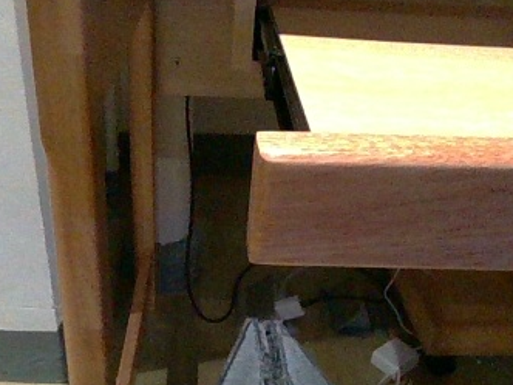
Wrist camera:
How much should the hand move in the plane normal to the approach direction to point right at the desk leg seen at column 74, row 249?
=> Left 11.4 cm, down 20.9 cm.
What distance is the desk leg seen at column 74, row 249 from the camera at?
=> 50.4 cm.
